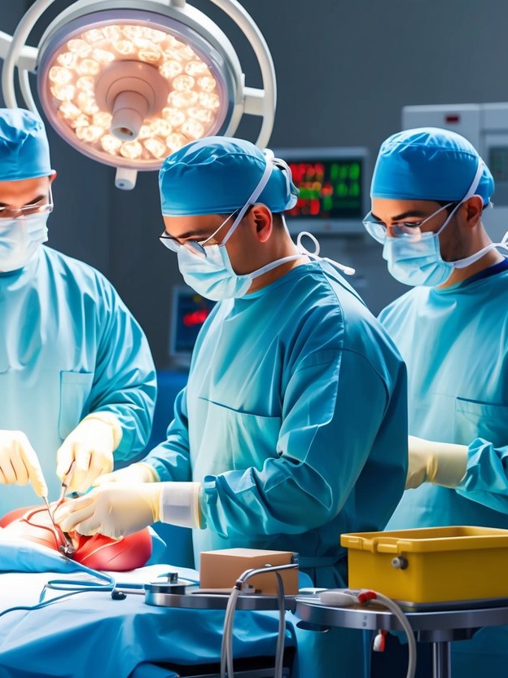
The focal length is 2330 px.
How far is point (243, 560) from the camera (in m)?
3.752
